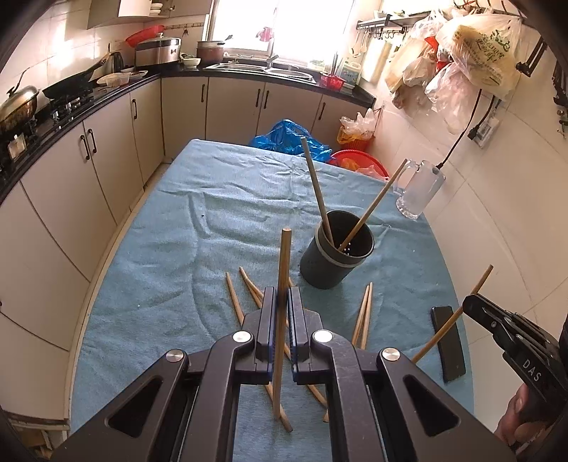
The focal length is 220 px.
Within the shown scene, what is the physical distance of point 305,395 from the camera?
22.5 centimetres

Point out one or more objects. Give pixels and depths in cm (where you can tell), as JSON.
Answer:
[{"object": "glass mug", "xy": [420, 188]}, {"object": "blue bag", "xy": [284, 137], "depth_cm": 88.0}, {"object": "upright chopstick", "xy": [284, 263]}, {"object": "black phone", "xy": [448, 343], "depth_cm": 29.6}, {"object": "dark round utensil holder", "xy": [333, 251], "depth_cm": 26.6}, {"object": "counter", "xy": [106, 92]}]

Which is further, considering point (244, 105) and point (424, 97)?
point (244, 105)

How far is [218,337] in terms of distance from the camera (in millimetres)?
252

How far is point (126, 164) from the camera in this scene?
98.5 centimetres

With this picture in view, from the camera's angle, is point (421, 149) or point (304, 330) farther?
point (421, 149)

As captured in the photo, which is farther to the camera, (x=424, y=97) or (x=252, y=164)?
(x=424, y=97)

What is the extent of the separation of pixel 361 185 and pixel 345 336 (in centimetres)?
41.5

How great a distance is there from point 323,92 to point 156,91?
109.5cm

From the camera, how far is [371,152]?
1.179m

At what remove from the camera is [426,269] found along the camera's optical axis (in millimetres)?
419

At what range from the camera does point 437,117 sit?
604mm

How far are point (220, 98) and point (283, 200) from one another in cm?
117.7

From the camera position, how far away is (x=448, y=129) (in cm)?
49.7

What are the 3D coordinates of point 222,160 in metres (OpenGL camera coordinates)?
(-0.145, 0.185, -0.492)

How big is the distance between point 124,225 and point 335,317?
1.351m

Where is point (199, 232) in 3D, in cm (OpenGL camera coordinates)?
(-13.9, 0.7, -34.8)

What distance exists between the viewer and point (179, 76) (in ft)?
3.334
